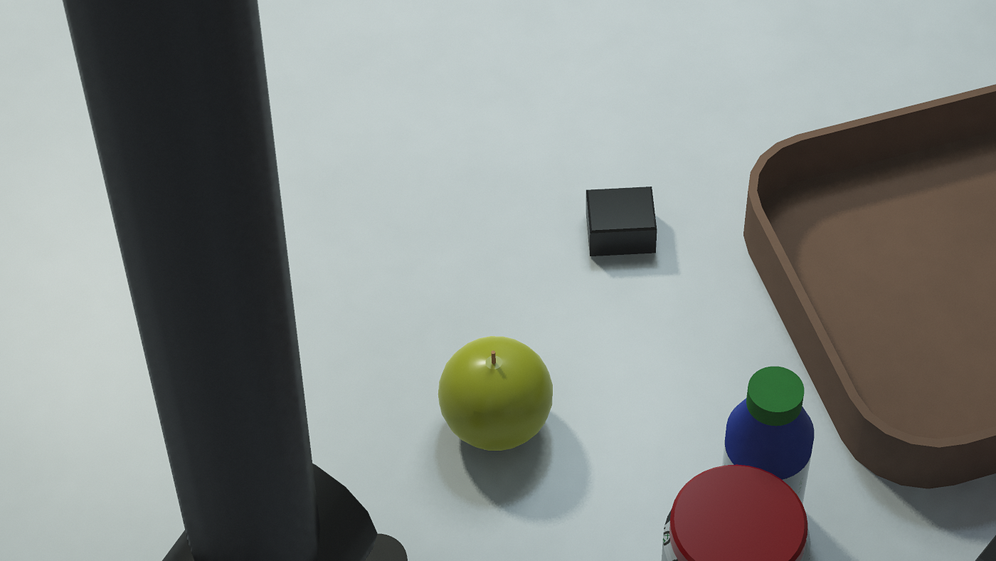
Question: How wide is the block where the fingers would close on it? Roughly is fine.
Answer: roughly 4 cm

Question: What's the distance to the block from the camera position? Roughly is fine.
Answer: roughly 125 cm

